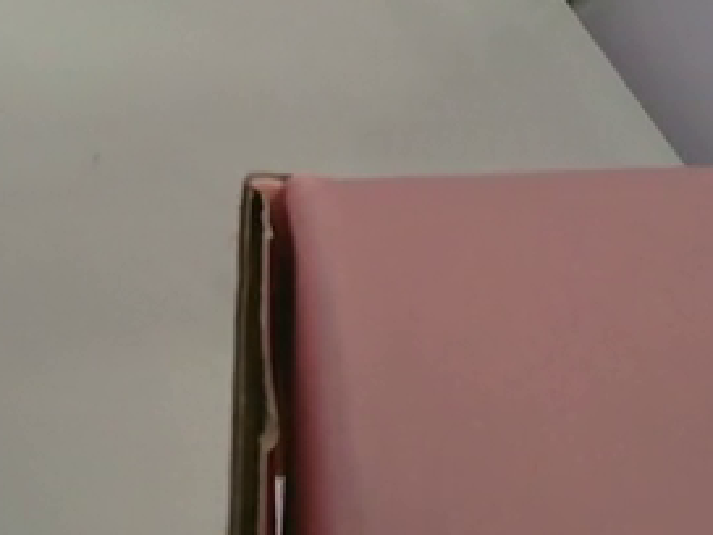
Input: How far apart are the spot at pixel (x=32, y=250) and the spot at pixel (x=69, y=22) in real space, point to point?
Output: Approximately 12.1 cm.
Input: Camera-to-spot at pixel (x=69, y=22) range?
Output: About 39.7 cm from the camera.
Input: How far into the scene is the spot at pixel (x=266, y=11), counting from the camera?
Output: 50.0 cm, roughly.
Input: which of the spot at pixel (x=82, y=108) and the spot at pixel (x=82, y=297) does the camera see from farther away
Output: The spot at pixel (x=82, y=108).
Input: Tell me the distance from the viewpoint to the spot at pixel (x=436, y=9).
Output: 63.2 cm.
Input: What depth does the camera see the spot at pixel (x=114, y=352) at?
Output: Maybe 31.7 cm.
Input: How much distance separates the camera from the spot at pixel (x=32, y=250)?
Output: Approximately 31.9 cm.
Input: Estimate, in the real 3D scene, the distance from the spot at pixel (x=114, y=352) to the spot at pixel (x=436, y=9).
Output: roughly 38.6 cm
